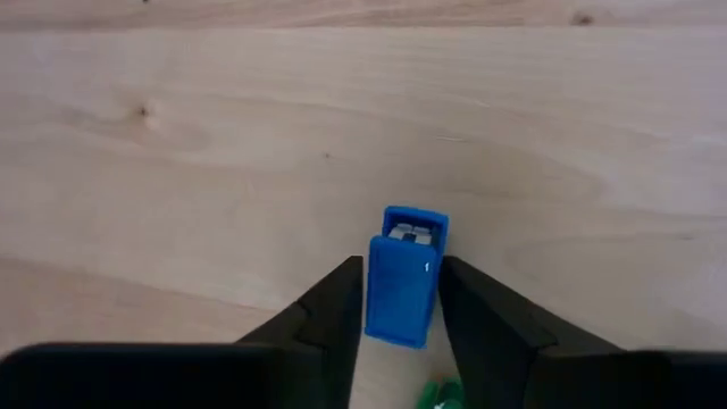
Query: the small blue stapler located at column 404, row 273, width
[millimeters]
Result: 18
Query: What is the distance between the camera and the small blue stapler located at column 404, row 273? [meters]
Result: 0.092
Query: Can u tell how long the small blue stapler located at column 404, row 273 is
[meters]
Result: 0.037
